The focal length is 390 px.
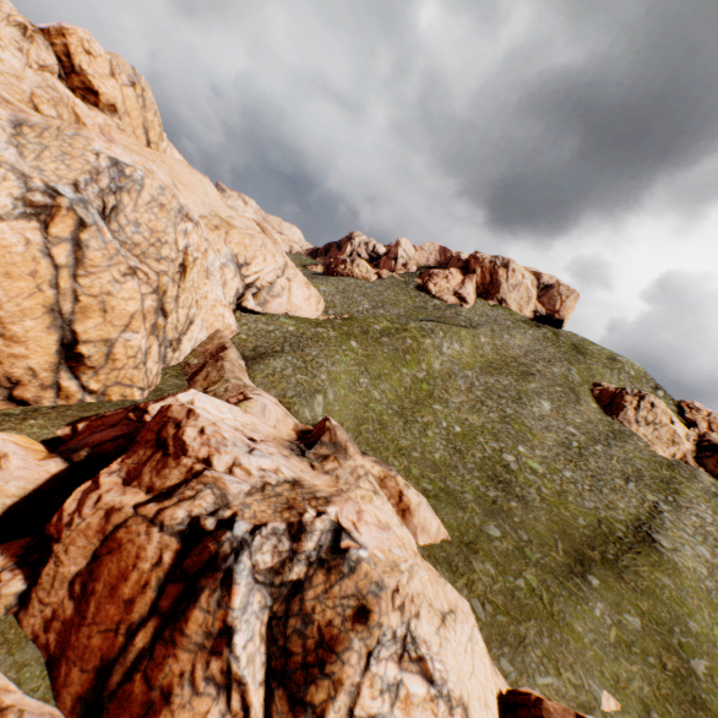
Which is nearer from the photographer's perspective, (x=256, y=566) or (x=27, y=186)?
(x=256, y=566)

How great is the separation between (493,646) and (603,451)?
36735mm

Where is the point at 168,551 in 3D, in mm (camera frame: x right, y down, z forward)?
(-6157, 6259, 12375)

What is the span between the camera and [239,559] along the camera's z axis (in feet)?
38.7

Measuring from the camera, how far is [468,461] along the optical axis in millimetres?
36365

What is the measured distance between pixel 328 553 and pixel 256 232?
4045 centimetres

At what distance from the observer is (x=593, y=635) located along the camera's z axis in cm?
2106

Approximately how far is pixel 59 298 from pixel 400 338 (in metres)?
36.8

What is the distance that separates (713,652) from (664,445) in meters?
37.9

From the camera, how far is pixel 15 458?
56.0 ft

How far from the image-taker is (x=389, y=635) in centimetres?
1125

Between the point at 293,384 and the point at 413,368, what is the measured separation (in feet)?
61.4

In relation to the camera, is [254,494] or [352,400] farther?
[352,400]

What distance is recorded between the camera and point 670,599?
25079 millimetres

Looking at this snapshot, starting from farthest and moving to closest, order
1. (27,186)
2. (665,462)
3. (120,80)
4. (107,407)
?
(665,462)
(120,80)
(107,407)
(27,186)

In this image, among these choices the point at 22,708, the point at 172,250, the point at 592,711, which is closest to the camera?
the point at 22,708

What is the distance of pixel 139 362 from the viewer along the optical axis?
84.0 feet

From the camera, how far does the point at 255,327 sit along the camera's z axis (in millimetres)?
40808

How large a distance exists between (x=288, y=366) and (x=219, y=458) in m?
19.6

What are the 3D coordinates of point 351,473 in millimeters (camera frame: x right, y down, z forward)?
(-477, 6899, 23231)

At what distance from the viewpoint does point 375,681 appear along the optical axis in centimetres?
1057

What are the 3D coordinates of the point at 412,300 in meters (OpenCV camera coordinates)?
(10.83, -11.66, 80.36)

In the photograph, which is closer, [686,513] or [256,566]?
[256,566]
